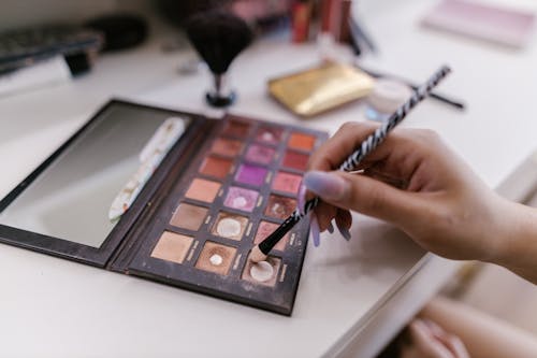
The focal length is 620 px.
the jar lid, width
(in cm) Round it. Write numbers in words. Four centimetres.
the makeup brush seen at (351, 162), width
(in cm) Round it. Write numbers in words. One centimetre.
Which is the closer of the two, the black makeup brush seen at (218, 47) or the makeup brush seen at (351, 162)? The makeup brush.
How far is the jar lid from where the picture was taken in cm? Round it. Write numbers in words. Fifty-four centimetres.
